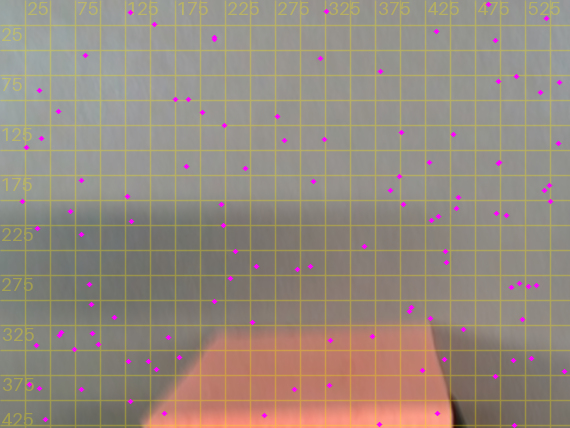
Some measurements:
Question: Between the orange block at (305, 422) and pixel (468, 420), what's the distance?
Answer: 3.1 in

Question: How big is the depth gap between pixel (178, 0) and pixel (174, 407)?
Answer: 2.2 in

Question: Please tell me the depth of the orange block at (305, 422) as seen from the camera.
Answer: 4.7 in

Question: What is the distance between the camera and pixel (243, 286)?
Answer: 7.3 in

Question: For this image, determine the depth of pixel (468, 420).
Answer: 7.0 in

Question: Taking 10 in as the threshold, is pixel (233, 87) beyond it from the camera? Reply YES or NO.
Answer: NO

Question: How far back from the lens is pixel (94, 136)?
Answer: 7.6 in

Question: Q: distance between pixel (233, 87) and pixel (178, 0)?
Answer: 1.2 in

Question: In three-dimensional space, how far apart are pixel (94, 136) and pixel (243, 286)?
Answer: 2.4 in

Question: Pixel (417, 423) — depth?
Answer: 4.6 in

